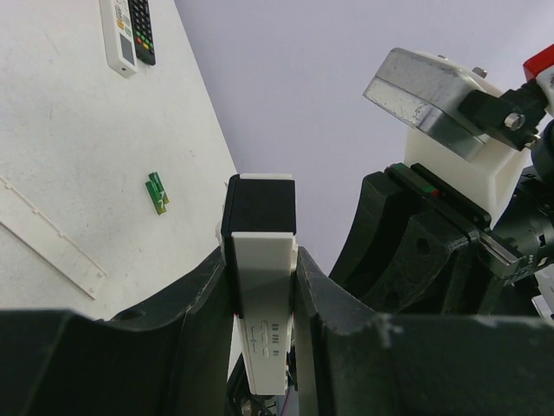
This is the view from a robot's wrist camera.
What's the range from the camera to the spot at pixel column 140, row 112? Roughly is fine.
458 millimeters.
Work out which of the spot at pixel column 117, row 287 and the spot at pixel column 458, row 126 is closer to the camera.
The spot at pixel column 458, row 126.
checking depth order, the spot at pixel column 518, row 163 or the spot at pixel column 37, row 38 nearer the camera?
The spot at pixel column 518, row 163.
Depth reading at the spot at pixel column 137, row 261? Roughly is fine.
369 millimeters.
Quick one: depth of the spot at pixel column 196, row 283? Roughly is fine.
97 millimeters.
